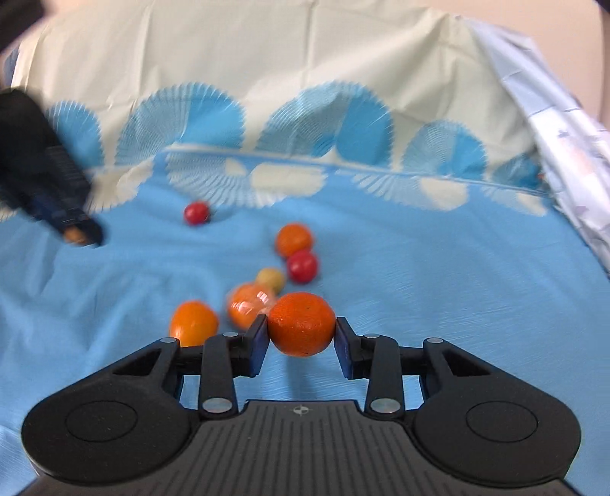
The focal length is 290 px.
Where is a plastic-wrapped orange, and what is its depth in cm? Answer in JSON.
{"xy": [248, 300], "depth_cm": 20.2}
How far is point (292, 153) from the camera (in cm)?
47.3
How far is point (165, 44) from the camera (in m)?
0.38
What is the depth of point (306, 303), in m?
0.13
